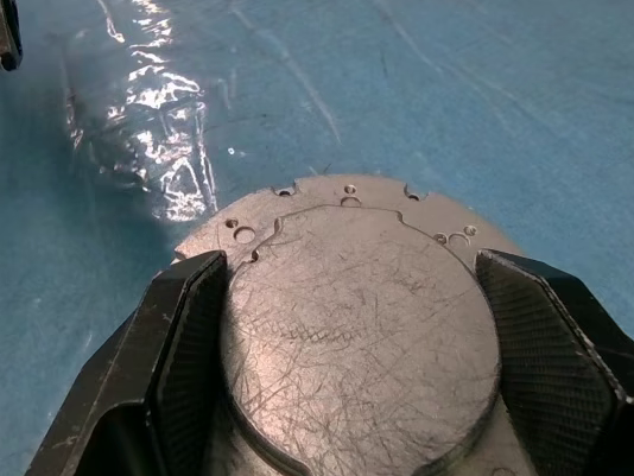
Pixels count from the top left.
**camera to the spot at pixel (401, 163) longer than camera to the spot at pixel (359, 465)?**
Yes

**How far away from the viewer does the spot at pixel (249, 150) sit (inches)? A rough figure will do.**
I'd say 8 inches.

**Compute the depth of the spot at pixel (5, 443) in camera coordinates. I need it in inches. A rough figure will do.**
I'd say 5 inches.

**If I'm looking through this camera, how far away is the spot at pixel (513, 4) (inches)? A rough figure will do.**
About 9 inches from the camera.

